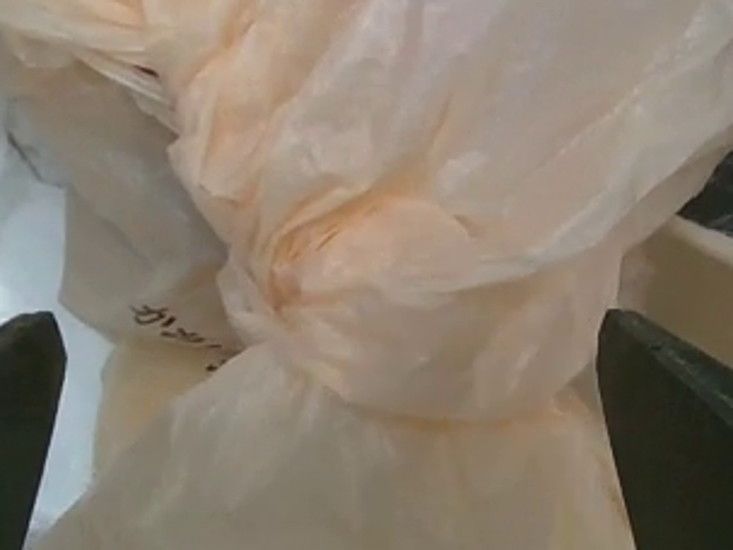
Please compute the straight-line distance between the spot at pixel (47, 288) and the spot at pixel (543, 401). Give it in mm. No need to be exact. Just the number.
173
Where in the image can you see the knotted peach plastic bag?
(406, 230)
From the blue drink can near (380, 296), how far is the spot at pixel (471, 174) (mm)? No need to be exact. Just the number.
No blue drink can in this image.
